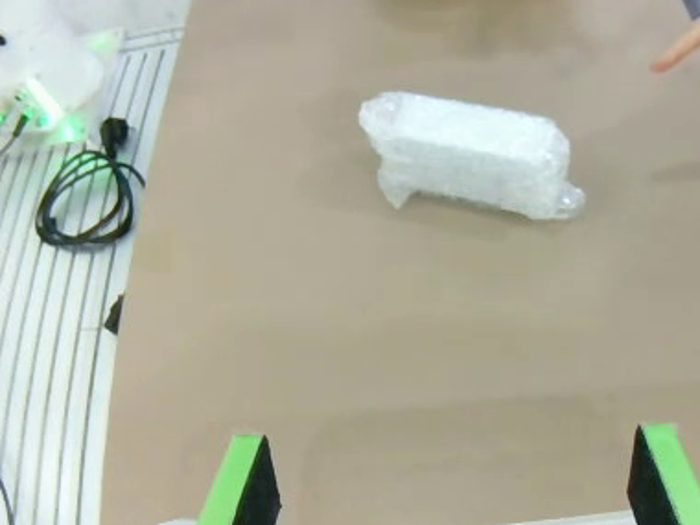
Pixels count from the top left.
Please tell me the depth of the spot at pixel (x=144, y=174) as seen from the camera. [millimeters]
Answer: about 851 millimeters
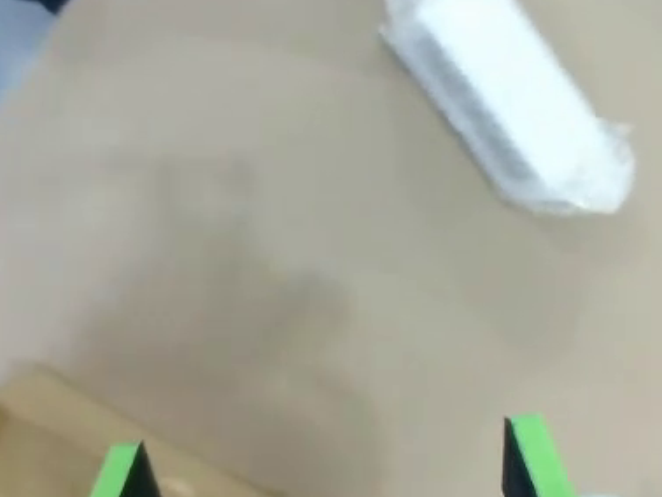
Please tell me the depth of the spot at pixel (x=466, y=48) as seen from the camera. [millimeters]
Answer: about 341 millimeters
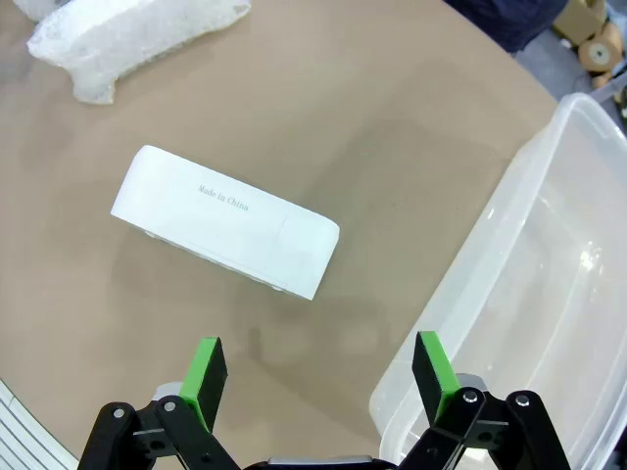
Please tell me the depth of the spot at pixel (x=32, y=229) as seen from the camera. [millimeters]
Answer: about 235 millimeters
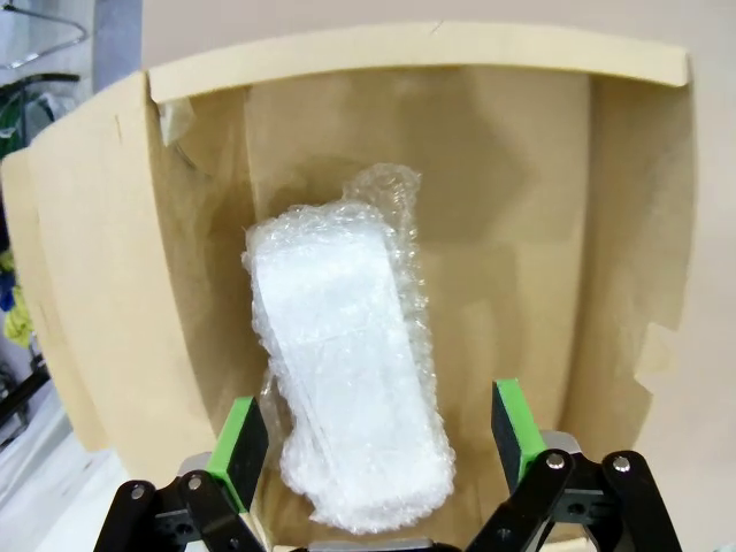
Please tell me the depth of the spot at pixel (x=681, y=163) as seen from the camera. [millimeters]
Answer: about 116 millimeters
